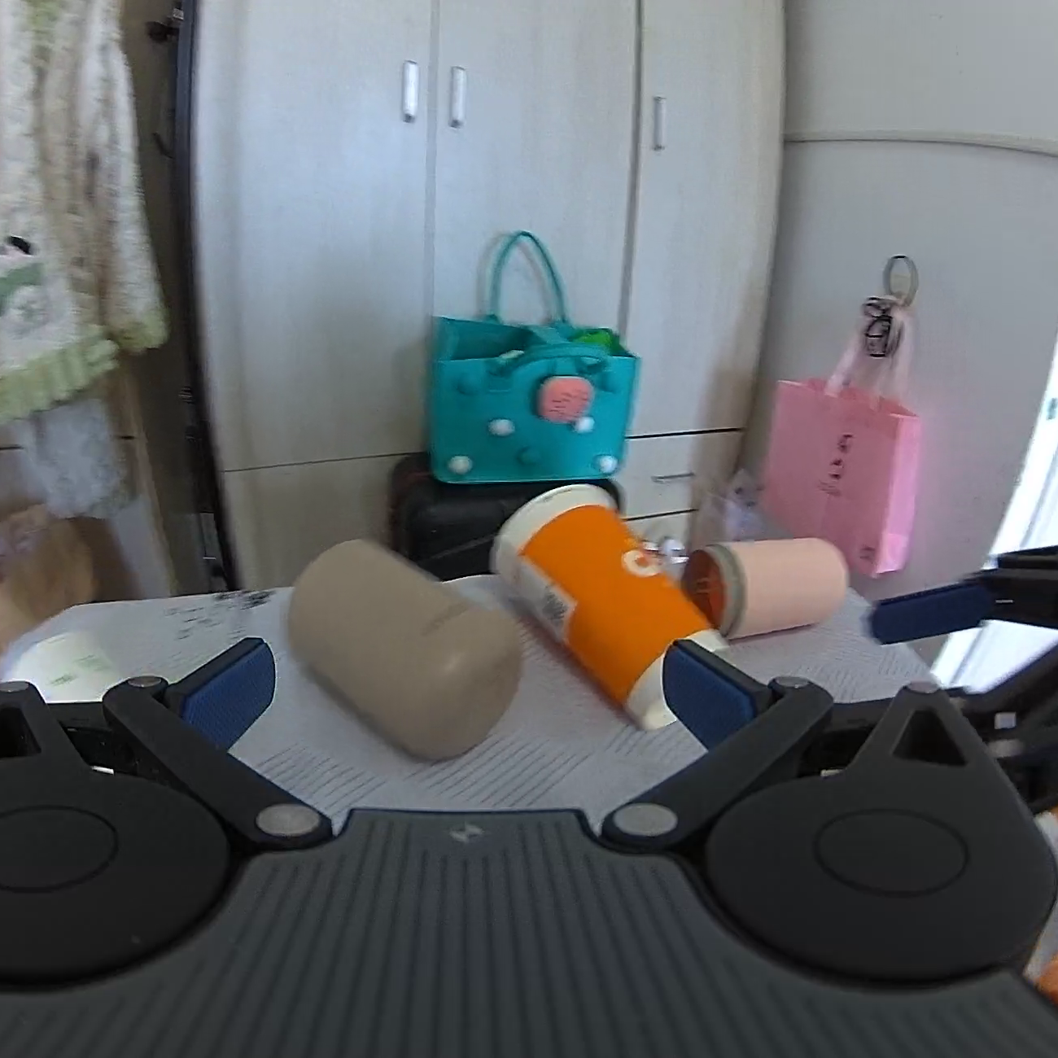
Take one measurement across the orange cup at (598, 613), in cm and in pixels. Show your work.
Actual size: about 6.8 cm
Opposite edges: (564, 644), (657, 560)
Size in the image = sqrt((657 - 564)^2 + (644 - 560)^2) = 125 px
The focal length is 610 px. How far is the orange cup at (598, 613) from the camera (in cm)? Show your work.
Depth = focal length * actual size / size in the image = 610 * 6.8 / 125 = 33.2 cm
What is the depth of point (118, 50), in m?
0.552
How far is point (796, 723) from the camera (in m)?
0.077
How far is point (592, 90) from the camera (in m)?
0.804
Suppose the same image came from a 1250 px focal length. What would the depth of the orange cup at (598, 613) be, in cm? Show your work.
Depth = focal length * actual size / size in the image = 1250 * 6.8 / 125 = 68.0 cm
